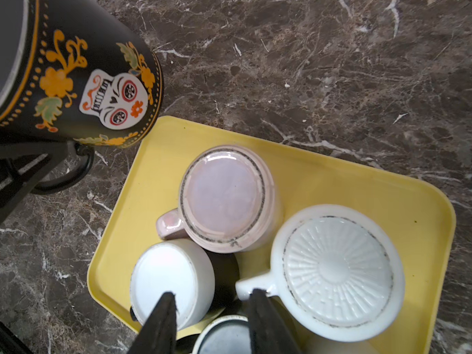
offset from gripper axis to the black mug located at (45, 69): left: 8.9 centimeters; up: 7.8 centimeters
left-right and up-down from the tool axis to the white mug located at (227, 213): right: 1.4 centimeters; down: 2.1 centimeters
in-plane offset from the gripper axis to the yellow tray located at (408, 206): right: 20.3 centimeters; down: 4.9 centimeters
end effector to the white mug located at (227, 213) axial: 8.5 centimeters
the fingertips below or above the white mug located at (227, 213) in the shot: below
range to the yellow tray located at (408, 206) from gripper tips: 24.7 centimeters
